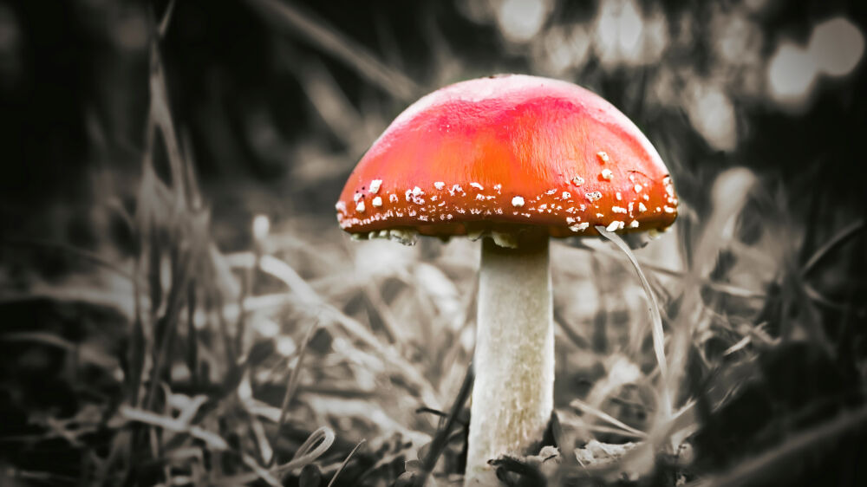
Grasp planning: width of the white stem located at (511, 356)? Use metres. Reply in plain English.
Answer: 0.025 m or so.
